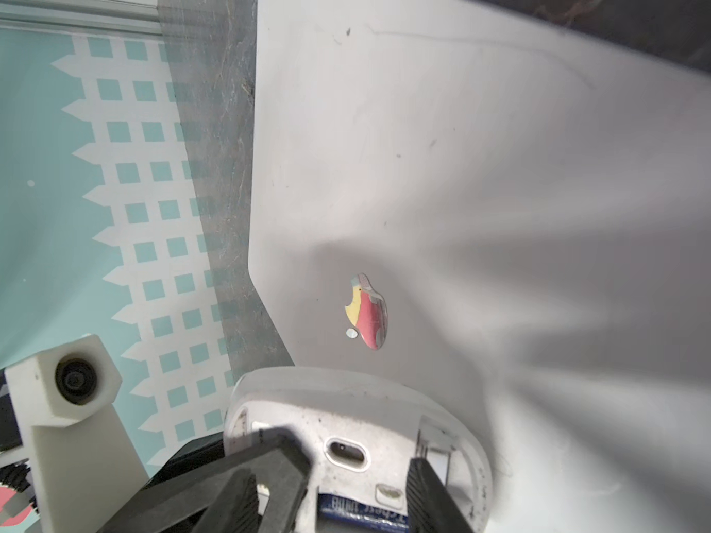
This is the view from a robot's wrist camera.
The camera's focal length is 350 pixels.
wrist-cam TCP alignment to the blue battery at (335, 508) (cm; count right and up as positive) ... 0.3, -3.2
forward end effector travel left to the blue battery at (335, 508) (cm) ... 1.8
